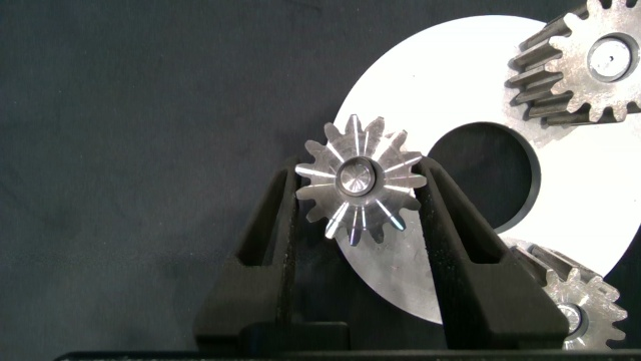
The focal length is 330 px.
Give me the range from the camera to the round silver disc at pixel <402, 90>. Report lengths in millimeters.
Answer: The depth at the round silver disc at pixel <402, 90> is 137 mm.
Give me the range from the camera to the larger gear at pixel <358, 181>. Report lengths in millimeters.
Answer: The depth at the larger gear at pixel <358, 181> is 106 mm.
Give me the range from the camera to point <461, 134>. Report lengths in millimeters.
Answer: The depth at point <461, 134> is 144 mm.
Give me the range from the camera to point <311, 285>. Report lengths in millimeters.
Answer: The depth at point <311, 285> is 163 mm.
